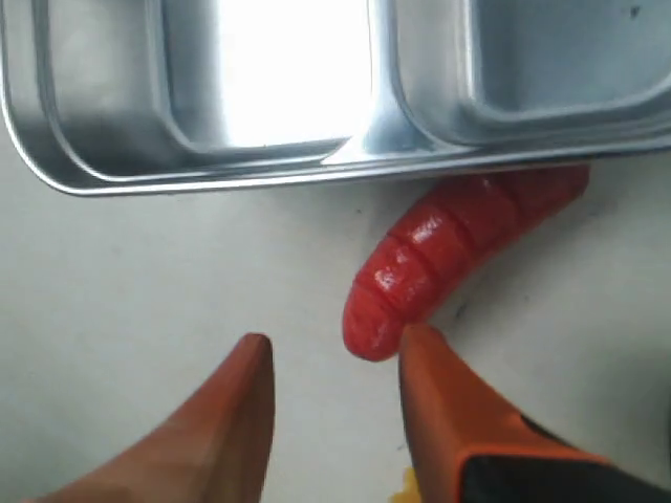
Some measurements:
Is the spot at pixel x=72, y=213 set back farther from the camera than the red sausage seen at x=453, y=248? Yes.
